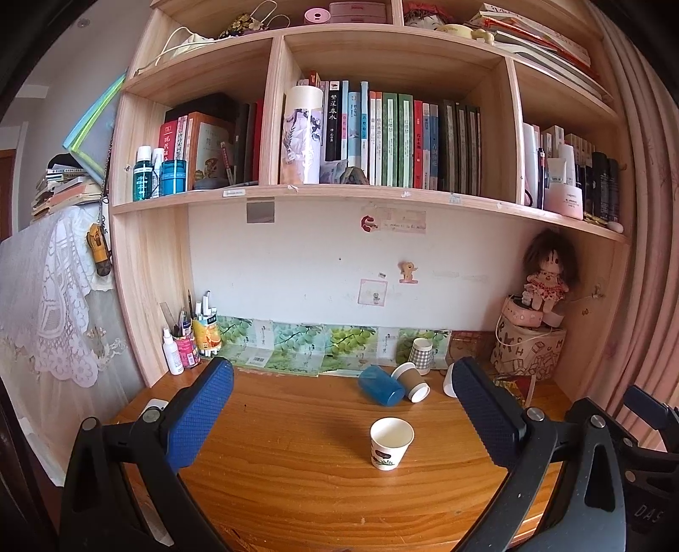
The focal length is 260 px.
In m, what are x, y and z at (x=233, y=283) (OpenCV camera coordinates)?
(-0.312, -0.001, 0.720)

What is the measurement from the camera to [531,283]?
0.571m

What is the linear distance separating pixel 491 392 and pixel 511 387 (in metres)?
0.587

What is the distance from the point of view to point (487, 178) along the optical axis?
417mm

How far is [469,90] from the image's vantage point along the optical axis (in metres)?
0.411

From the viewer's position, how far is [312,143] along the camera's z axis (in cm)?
35.7

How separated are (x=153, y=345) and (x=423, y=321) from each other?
2.421 ft

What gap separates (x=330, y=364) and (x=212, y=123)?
2.361 feet

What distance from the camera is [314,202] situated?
2.098 ft

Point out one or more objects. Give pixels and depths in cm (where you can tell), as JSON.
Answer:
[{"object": "worktop", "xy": [297, 480], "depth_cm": 34.7}, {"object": "paper cup", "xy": [391, 443]}]

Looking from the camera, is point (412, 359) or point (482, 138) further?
point (412, 359)

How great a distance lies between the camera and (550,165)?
38.2cm

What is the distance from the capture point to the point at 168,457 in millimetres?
52

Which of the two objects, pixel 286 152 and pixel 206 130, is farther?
pixel 206 130

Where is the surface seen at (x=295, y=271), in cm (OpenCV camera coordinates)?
(-12.0, -3.4, 69.4)

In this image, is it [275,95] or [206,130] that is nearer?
[275,95]

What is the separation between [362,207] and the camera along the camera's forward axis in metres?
0.633

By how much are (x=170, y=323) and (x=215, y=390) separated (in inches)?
26.32
